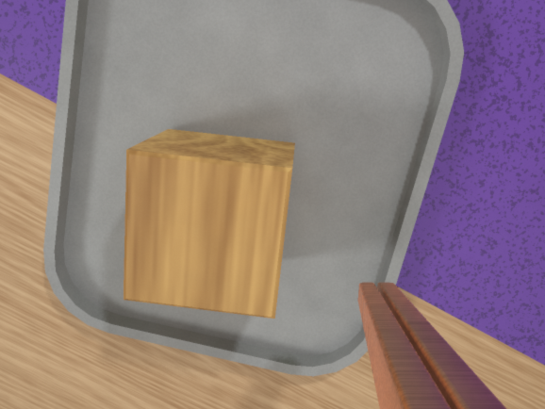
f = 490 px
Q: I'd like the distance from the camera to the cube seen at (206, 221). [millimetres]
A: 147 millimetres, roughly.
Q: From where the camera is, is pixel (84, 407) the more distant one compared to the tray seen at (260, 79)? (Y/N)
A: Y
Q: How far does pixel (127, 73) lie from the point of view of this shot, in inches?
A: Somewhere near 7.3 inches.
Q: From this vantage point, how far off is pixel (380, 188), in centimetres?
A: About 19.1 centimetres.
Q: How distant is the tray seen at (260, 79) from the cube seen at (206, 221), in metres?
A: It comes to 0.064 metres.
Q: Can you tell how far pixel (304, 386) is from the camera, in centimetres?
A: That's 22.2 centimetres.
